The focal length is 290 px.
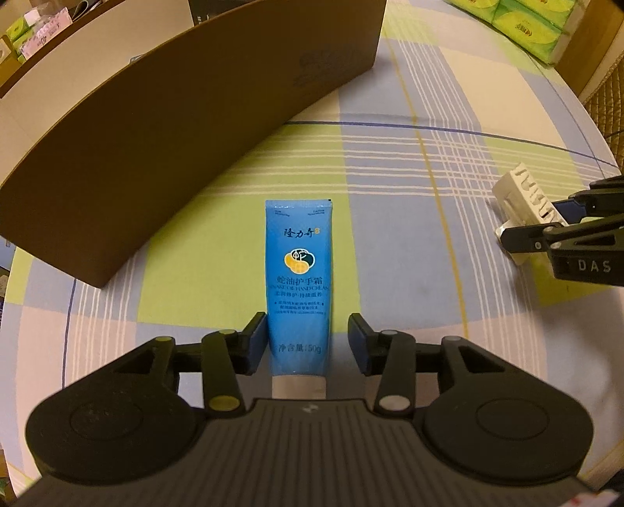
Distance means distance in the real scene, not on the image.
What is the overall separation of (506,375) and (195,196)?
0.708 feet

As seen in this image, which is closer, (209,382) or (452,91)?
(209,382)

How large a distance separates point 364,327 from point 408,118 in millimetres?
208

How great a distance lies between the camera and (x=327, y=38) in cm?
18.6

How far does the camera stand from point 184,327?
6.60 inches

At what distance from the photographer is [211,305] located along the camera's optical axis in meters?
0.174

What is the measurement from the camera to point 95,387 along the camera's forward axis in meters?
0.054

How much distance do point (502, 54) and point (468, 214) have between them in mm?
370

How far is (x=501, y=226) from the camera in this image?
18.3 cm

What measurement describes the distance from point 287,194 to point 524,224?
17.6 cm

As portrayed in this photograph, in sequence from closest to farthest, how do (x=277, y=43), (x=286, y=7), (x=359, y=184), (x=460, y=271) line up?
(x=286, y=7) < (x=277, y=43) < (x=460, y=271) < (x=359, y=184)

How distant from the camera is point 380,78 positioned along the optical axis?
0.262m

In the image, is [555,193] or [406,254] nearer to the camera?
[406,254]

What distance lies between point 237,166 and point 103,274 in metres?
0.132

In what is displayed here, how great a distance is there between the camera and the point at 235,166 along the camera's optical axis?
0.218 m

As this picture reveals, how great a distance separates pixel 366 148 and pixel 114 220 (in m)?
0.196

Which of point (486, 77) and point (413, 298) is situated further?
point (486, 77)

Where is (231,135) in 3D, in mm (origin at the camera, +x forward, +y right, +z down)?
(192, -56, -81)

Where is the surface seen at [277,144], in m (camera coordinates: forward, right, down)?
(0.228, -0.026, -0.086)

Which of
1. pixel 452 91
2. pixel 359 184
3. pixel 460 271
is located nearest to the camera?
pixel 460 271

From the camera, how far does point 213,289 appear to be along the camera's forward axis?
17.8 cm

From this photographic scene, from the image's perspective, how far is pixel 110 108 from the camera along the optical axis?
10.3 centimetres

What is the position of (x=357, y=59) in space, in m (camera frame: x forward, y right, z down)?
(0.238, 0.046, -0.184)
